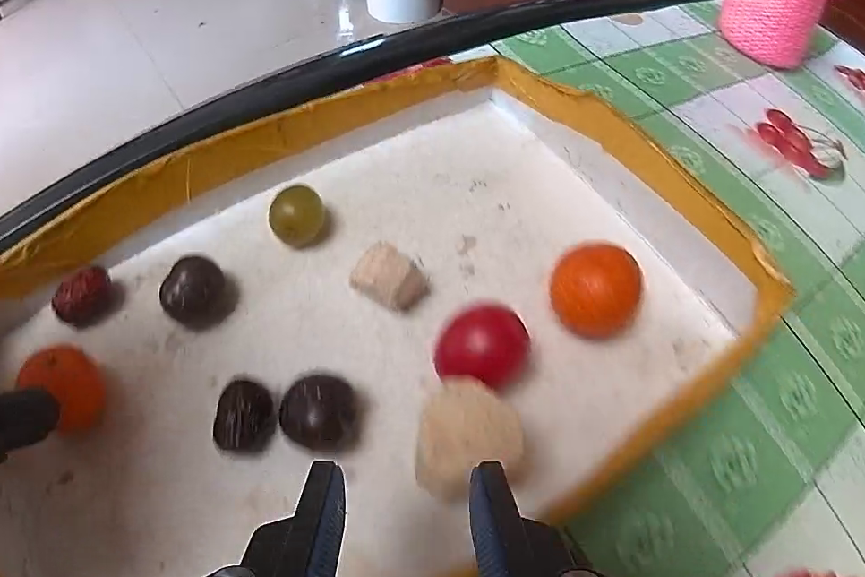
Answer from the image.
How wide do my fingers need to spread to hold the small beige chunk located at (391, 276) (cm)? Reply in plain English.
The width of the small beige chunk located at (391, 276) is 2.8 centimetres.
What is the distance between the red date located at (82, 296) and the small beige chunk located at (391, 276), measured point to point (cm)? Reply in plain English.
The red date located at (82, 296) and the small beige chunk located at (391, 276) are 12.9 centimetres apart.
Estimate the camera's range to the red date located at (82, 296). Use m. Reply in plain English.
In this image, the depth of the red date located at (82, 296) is roughly 0.201 metres.
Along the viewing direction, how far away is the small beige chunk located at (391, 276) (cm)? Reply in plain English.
The depth of the small beige chunk located at (391, 276) is 19.5 centimetres.
